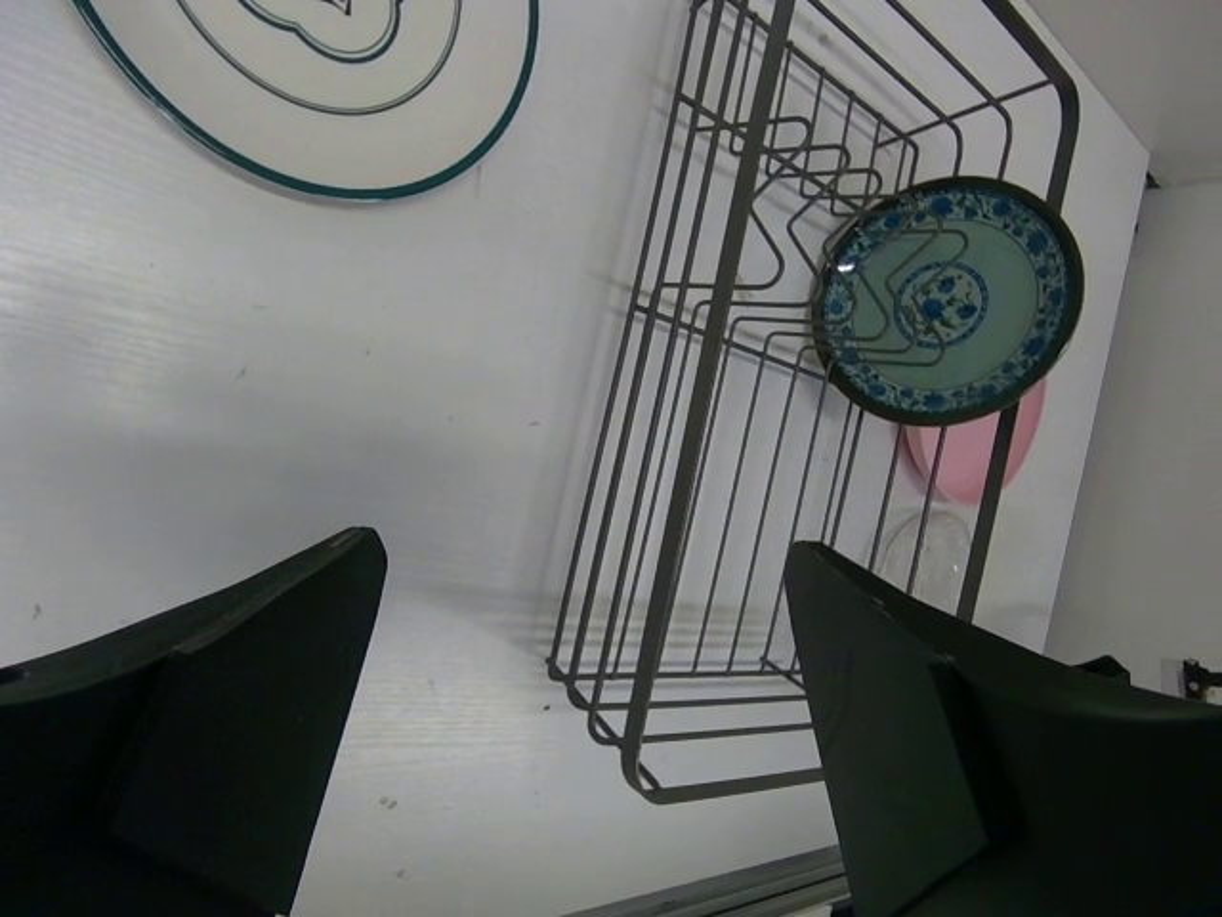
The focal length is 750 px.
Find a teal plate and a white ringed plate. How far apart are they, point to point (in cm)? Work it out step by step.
Teal plate: pixel (948, 302), depth ≈ 44.5 cm
White ringed plate: pixel (306, 77), depth ≈ 28.8 cm
Difference across the image ≈ 32.3 cm
Depth difference = 44.5 - 28.8 = 15.7 cm
Total distance = sqrt(difference across the image^2 + depth difference^2) = sqrt(32.3^2 + 15.7^2) = 35.9 cm
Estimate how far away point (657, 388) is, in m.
0.413
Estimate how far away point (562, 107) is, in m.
0.359
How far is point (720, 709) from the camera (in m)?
0.488
